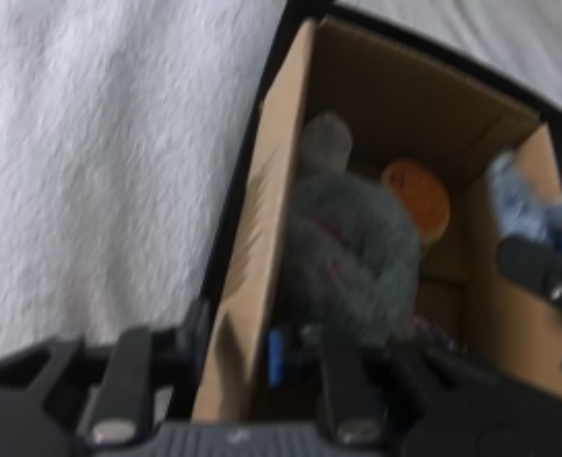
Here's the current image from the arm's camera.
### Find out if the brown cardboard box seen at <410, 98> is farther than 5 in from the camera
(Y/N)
Y.

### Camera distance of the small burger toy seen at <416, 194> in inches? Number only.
8.4

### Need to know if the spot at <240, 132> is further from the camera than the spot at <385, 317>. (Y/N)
Y.

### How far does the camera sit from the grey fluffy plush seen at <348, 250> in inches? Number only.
6.4

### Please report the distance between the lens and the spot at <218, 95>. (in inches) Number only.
10.0

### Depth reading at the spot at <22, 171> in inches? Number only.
7.9

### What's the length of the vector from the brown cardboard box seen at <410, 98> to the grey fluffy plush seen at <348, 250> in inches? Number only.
3.5

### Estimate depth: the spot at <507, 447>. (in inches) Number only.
2.1

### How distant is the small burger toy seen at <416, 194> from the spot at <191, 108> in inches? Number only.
5.6

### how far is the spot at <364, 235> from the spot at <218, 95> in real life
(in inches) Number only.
5.6

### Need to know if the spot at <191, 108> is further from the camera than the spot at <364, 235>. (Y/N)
Y.

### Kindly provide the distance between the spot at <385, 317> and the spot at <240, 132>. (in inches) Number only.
5.7

